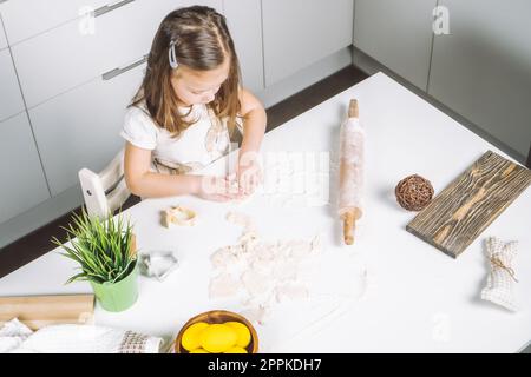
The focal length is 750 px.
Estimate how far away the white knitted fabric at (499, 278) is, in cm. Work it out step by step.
Edge pixels: (500, 238), (497, 306)
Real span ≈ 12.5 cm
Span in the image = √((500 - 497)² + (306 - 238)²) = 68 px
Distance from the camera = focal length · real span / span in the image = 750 · 12.5 / 68 = 137.9 cm
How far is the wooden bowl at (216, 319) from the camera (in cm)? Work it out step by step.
Edge pixels: (175, 338), (258, 338)
Real span ≈ 14.2 cm
Span in the image = 258 - 175 = 83 px
Distance from the camera = focal length · real span / span in the image = 750 · 14.2 / 83 = 128.3 cm
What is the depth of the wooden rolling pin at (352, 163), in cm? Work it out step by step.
Edge pixels: (351, 98), (350, 244)
Real span ≈ 30.7 cm
Span in the image = √((351 - 350)² + (244 - 98)²) = 146 px
Distance from the camera = focal length · real span / span in the image = 750 · 30.7 / 146 = 157.7 cm
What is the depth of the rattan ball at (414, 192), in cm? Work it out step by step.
Edge pixels: (394, 192), (434, 192)
Real span ≈ 7.9 cm
Span in the image = 434 - 394 = 40 px
Distance from the camera = focal length · real span / span in the image = 750 · 7.9 / 40 = 148.1 cm
